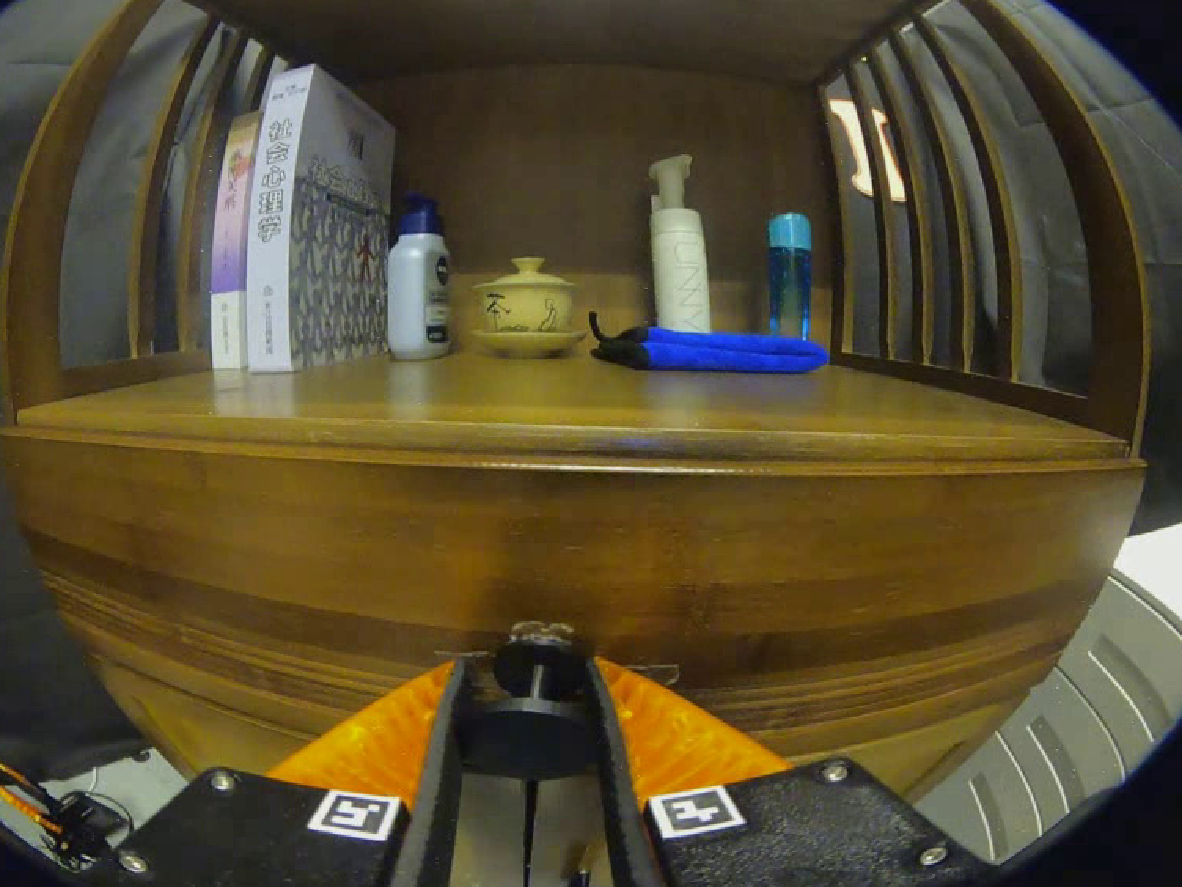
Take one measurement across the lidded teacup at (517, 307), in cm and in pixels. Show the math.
True size ≈ 6.7 cm
Edges: (478, 307), (572, 307)
Size in the image = 572 - 478 = 94 px
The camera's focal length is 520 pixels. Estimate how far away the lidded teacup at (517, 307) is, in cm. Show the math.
Distance from the camera = focal length · true size / size in the image = 520 · 6.7 / 94 = 37.1 cm
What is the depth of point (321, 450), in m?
0.14
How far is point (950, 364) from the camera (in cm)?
25.6
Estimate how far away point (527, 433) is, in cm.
13.4
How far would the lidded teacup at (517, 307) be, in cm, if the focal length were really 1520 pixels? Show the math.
Distance from the camera = focal length · true size / size in the image = 1520 · 6.7 / 94 = 108.3 cm
